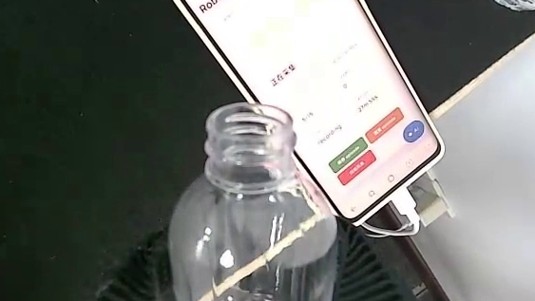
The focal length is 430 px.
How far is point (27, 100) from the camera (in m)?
0.197
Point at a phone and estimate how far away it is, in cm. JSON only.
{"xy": [286, 23], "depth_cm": 20.9}
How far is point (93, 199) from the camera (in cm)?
21.6
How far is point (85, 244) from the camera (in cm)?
22.1
